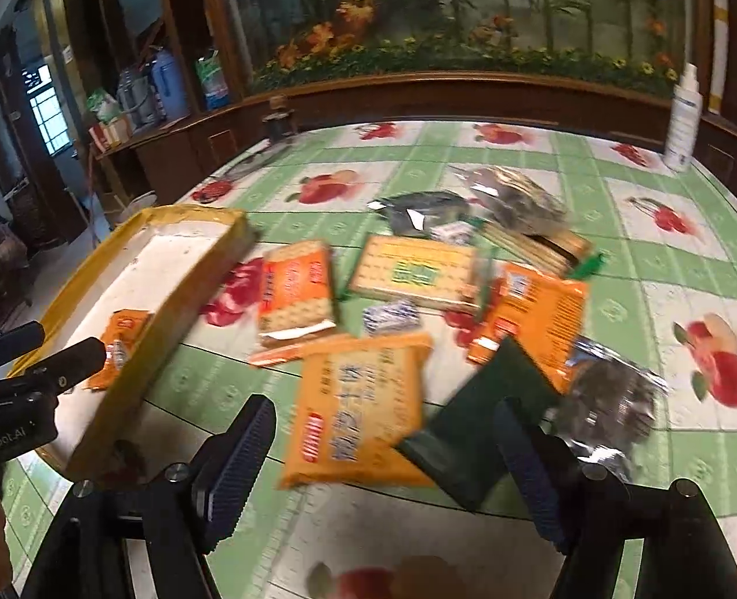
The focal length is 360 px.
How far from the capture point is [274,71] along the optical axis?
1192 mm

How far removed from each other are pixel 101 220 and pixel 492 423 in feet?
8.892

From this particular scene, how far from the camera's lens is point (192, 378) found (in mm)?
239

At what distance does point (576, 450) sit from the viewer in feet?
0.449

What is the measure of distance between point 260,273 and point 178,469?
25.6cm

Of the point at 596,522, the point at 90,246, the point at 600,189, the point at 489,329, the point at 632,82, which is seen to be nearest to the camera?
the point at 596,522

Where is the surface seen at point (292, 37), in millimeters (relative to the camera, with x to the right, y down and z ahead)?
(-302, -1005, 1077)

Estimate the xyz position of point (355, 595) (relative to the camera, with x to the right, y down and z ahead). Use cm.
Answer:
(-0.8, 13.9, 12.5)

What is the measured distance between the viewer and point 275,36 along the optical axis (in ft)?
3.611

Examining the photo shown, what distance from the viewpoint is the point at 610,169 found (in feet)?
1.211

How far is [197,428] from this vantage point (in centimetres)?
20.8

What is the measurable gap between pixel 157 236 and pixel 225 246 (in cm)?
17.5

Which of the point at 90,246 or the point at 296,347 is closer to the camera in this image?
the point at 296,347

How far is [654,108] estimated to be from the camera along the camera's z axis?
0.782 meters

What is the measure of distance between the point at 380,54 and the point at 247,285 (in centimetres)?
115.5

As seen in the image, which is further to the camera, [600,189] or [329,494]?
[600,189]

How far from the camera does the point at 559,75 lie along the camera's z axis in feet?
2.914
